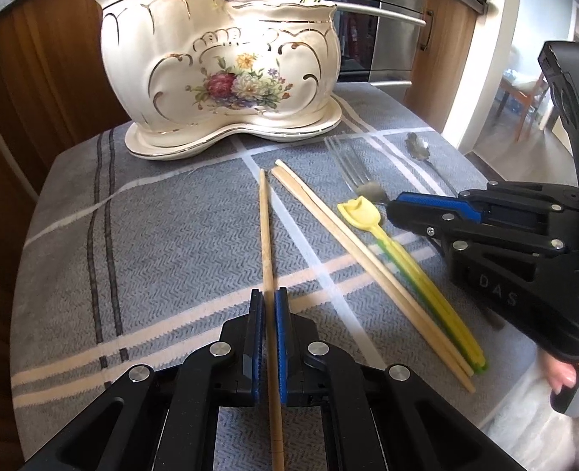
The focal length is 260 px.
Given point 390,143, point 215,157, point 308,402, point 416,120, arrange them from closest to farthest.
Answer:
point 308,402
point 215,157
point 390,143
point 416,120

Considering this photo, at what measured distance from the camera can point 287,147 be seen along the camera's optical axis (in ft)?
0.683

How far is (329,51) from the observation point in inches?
5.61

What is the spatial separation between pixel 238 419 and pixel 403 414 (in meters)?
0.076

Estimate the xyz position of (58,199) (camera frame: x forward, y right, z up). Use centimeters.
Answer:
(16.4, -20.4, 3.2)

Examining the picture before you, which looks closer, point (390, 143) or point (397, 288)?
point (397, 288)

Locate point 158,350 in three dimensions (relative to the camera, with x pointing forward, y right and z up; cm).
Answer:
(10.9, -6.4, -5.7)

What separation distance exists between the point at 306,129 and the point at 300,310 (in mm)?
132

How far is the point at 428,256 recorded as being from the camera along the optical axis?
0.492ft

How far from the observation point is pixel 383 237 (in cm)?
15.2

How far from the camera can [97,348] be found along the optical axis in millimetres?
103

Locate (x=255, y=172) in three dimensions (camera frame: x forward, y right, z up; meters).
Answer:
(0.187, -0.025, 0.046)

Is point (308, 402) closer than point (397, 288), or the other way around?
point (308, 402)

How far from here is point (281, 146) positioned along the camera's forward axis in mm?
209

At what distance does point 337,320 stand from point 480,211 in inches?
4.12

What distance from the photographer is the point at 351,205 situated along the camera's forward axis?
166 mm

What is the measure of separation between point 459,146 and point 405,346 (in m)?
1.299

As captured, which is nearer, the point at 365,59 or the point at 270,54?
the point at 270,54

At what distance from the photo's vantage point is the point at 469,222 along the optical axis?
106mm

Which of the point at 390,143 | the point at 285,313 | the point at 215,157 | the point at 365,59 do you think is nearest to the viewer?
the point at 285,313

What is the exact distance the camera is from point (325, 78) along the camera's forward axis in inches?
6.19

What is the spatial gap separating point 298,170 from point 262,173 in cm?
2.7

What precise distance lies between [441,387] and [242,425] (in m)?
0.100
